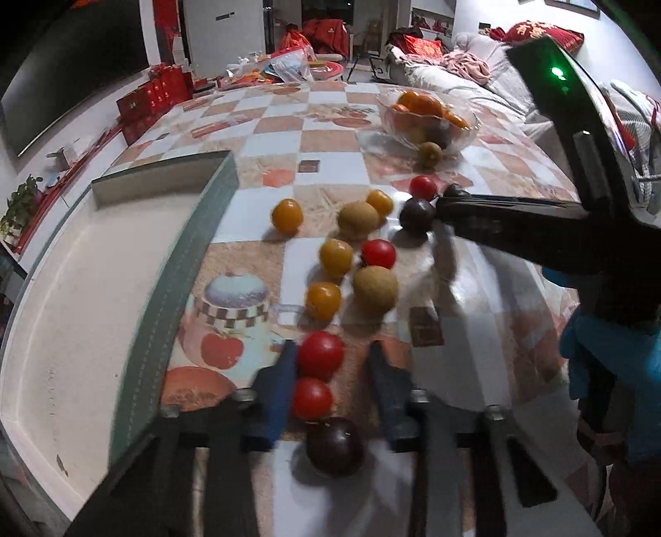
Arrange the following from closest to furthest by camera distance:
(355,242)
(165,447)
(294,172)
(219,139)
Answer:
(165,447) → (355,242) → (294,172) → (219,139)

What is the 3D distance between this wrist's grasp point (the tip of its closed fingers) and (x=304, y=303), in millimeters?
28

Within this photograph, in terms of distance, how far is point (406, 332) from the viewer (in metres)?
0.135

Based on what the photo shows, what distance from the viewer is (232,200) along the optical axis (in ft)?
0.644

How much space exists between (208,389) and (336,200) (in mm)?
159

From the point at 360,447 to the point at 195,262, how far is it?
0.464 feet

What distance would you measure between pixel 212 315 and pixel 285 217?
78 mm

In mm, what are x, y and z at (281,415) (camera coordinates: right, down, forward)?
(-18, 47, 80)

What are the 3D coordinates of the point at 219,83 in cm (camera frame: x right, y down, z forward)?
(-47.0, -82.5, 73.5)

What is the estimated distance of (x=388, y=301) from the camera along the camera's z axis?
0.418 feet

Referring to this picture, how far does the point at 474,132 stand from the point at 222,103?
1.433 feet

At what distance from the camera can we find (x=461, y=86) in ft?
3.261

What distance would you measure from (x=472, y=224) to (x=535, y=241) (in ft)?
0.113

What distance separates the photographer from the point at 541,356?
0.399 feet

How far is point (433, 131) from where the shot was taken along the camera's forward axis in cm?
20.9

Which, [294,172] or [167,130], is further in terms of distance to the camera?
[167,130]

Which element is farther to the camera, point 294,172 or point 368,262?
point 294,172

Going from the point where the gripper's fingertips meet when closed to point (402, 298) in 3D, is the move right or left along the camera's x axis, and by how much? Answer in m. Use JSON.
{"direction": "right", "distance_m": 0.041}

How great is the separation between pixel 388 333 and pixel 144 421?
0.143 m

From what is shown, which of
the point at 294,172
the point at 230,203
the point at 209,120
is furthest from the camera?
the point at 209,120

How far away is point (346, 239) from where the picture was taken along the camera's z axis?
171 millimetres

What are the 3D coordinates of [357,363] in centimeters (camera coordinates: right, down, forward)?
(1.2, 4.1, 12.5)

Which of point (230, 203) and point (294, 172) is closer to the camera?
point (230, 203)

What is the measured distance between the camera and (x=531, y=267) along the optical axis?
0.162 meters

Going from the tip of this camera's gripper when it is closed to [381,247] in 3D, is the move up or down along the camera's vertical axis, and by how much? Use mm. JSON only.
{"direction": "up", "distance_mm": 55}

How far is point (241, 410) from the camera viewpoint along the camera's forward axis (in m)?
0.070

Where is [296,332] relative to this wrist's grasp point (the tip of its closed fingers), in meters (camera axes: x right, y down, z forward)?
(-0.019, -0.008, 0.004)
